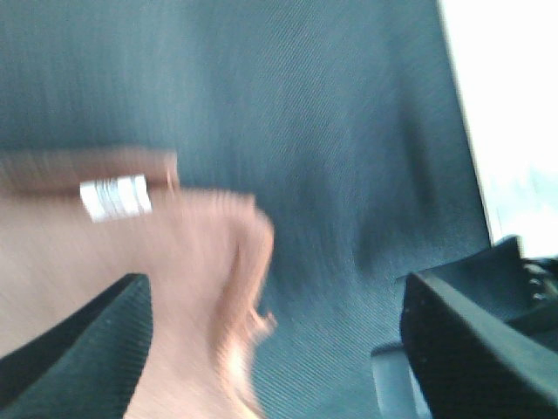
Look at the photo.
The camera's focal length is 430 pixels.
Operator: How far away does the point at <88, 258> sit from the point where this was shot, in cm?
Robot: Roughly 19.7 cm.
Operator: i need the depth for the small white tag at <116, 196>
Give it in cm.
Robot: 20.7 cm or so.
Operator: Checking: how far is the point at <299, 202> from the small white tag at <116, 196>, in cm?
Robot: My estimate is 11.2 cm.
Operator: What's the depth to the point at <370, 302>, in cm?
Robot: It's 29.8 cm away.
